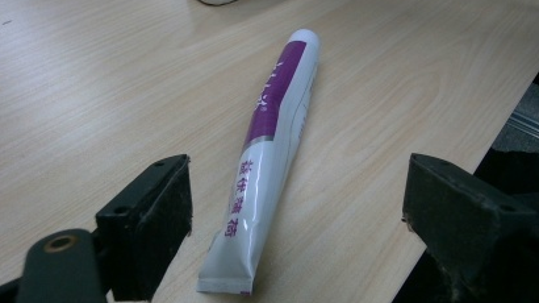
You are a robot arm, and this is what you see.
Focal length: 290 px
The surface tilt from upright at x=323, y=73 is 90°.
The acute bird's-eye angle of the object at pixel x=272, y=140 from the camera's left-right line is 74°.
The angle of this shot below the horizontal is 52°.
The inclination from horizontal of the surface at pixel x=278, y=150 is 54°.
